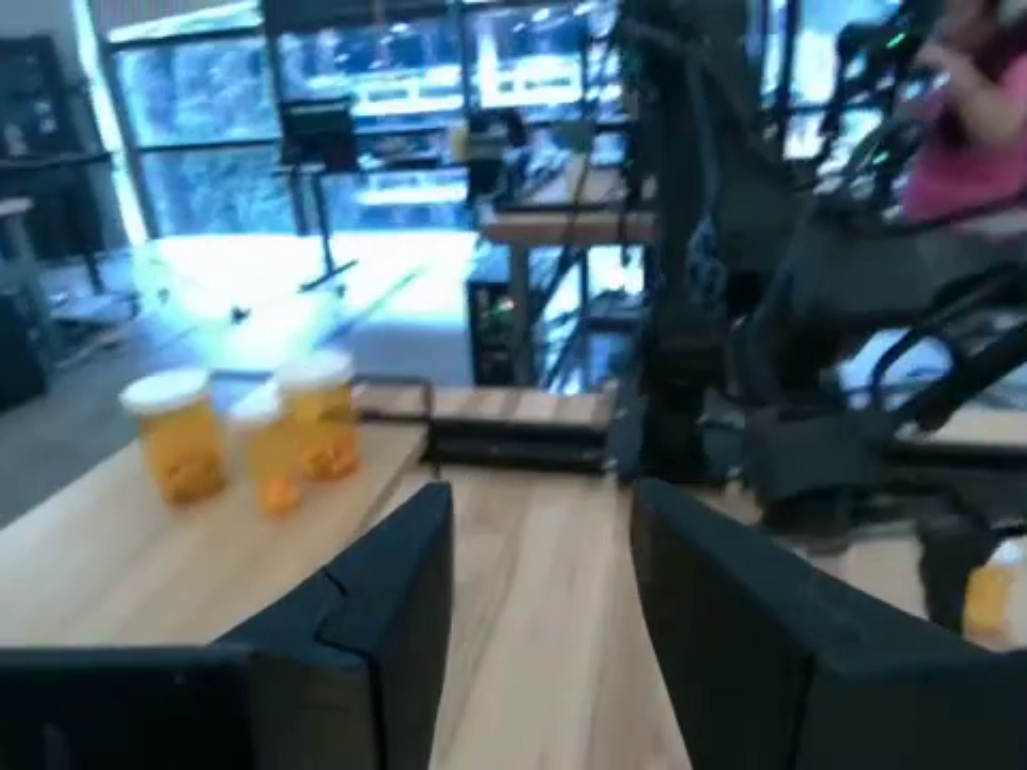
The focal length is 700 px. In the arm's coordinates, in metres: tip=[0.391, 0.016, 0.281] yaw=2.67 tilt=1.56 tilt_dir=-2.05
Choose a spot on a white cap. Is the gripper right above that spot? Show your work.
White cap: at (174, 388)
Going straight down, the gripper lands: below the image
Gap right in the image ≈ -0.180 m
Gap up in the image ≈ 0.260 m
Image right, in the arm's axes = (cos(yaw), sin(yaw)) = (cos(2.67), sin(2.67)) = (-0.891, 0.454)
Image up, in the arm's axes = (-sin(yaw), cos(yaw)) = (-0.454, -0.891)
Move = gap right × image right + gap up × image up = -0.180 × (-0.891, 0.454) + 0.260 × (-0.454, -0.891) = (0.042, -0.313) m
Target = tip + move = (0.391, 0.016) + (0.042, -0.313) = (0.433, -0.297) m
Length of the move = √(0.042² + (-0.313)²) = 0.316 m
Lined up (within 0.02 m)? 0.316 ≥ 0.02, so no
